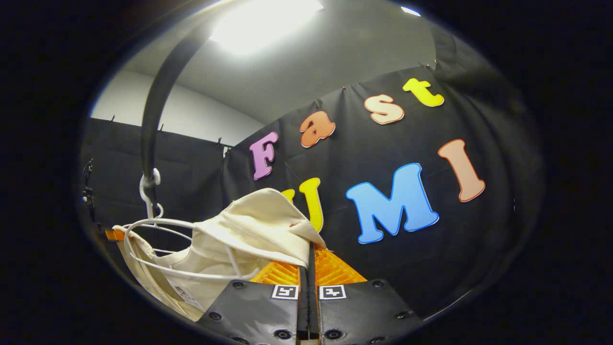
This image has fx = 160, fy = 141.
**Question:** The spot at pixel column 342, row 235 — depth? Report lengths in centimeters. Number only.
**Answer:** 58.4

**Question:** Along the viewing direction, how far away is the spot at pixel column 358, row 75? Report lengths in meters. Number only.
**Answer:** 1.529

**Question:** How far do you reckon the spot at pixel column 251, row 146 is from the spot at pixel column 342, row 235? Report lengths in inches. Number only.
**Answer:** 36.4

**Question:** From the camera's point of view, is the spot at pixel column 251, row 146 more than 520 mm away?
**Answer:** yes

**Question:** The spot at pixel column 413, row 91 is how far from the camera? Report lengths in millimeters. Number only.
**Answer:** 548

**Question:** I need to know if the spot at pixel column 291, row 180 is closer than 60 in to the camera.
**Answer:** yes

